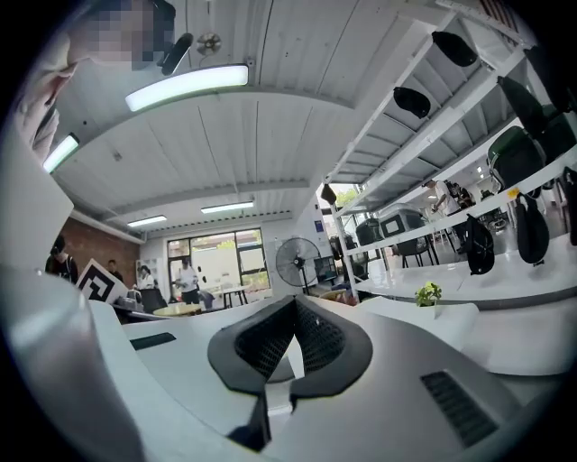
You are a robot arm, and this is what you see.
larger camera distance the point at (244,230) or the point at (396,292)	point at (244,230)
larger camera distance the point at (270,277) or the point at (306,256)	point at (270,277)
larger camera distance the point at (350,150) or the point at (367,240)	point at (367,240)
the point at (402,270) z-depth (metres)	1.21
